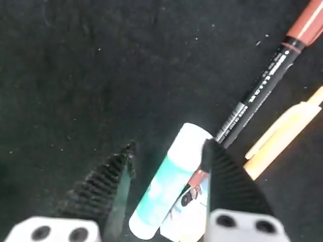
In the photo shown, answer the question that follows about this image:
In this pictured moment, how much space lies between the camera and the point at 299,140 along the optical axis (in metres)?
0.141

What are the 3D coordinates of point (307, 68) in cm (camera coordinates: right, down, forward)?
(8.1, -2.7, 12.5)

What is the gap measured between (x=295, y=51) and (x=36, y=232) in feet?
0.451

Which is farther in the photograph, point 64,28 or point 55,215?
point 64,28

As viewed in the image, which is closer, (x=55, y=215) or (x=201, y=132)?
(x=55, y=215)

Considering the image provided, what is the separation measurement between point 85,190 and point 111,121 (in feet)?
0.173

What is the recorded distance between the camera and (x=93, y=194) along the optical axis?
93 millimetres

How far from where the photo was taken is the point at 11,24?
12.2cm

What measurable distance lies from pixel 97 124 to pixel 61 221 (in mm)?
70

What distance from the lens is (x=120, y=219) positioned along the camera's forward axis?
0.341 feet

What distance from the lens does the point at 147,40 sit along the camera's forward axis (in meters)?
0.122

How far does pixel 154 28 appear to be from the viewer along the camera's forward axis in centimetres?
12.0

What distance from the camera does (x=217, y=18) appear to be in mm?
117

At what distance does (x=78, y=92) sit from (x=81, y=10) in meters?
0.044

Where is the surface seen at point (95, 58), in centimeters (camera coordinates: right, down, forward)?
(-3.5, -3.3, 12.6)

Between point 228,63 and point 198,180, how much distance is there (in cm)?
7.1

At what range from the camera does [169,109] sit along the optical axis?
13.6cm

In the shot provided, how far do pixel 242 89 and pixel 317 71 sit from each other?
4.1cm

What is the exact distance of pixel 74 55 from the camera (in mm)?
126

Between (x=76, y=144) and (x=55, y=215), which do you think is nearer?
(x=55, y=215)

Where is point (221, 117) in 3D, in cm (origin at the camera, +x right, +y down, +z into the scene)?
(3.7, 0.0, 13.7)
